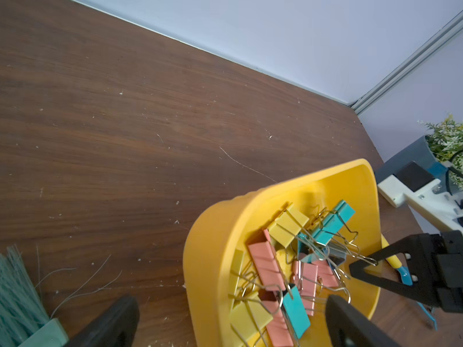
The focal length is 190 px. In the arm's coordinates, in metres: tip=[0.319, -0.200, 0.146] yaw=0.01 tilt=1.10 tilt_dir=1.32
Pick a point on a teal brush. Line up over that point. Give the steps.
Teal brush: at (3, 306)
Going straight down, the gripper lands at: (224, 298)
Error right in the image ≈ -0.123 m
Error up in the image ≈ -0.001 m
Image right, in the arm's axes = (cos(yaw), sin(yaw)) = (cos(0.01), sin(0.01)) = (1.000, 0.010)
Image up, in the arm's axes = (-sin(yaw), cos(yaw)) = (-0.010, 1.000)
Move = error right × image right + error up × image up = -0.123 × (1.000, 0.010) + (-0.001) × (-0.010, 1.000) = (-0.123, -0.002) m
New position = tip + move = (0.319, -0.200) + (-0.123, -0.002) = (0.196, -0.202) m
Distance to move = √((-0.123)² + (-0.002)²) = 0.123 m
Already lined up (within 0.02 m)? 0.123 ≥ 0.02, so no
